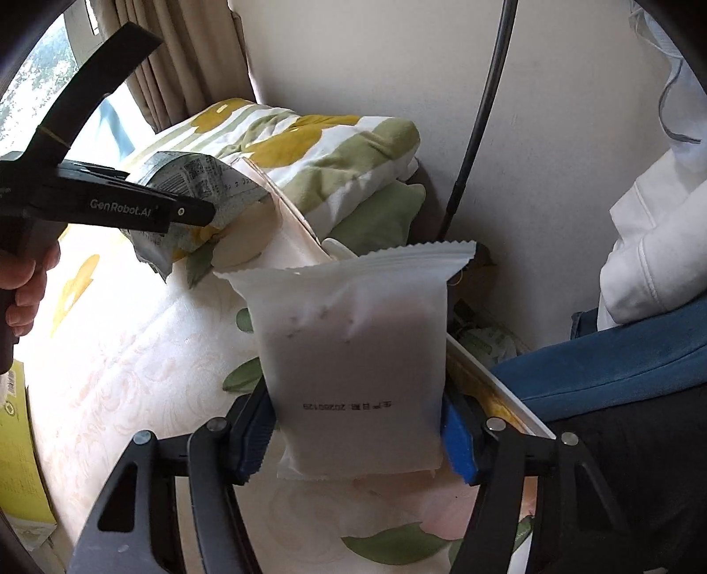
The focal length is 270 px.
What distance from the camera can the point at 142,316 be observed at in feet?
0.557

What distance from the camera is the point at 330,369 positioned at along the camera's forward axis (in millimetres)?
89

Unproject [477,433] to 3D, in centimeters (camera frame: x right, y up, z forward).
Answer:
(3.9, -4.1, 7.1)

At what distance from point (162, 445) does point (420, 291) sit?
0.330ft

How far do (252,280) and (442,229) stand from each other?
49.1cm

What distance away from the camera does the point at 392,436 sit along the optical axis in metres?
0.094

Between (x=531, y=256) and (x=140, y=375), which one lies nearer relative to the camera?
(x=140, y=375)

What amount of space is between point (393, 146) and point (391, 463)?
473 mm

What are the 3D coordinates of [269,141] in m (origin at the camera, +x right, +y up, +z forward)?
(-0.177, 0.339, 0.483)

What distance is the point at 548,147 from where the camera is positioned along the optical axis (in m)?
0.344

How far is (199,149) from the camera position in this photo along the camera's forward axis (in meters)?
0.615

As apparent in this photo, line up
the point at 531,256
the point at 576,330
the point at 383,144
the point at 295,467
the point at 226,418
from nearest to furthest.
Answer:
the point at 226,418
the point at 295,467
the point at 383,144
the point at 576,330
the point at 531,256

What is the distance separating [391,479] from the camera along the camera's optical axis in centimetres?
11.3

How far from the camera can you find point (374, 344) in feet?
0.284

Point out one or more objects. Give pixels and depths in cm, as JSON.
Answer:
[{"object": "white frosted pouch", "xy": [354, 353], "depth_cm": 8.7}]

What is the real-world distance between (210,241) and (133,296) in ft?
0.296

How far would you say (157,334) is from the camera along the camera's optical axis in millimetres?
161

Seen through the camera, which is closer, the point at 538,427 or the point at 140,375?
the point at 538,427
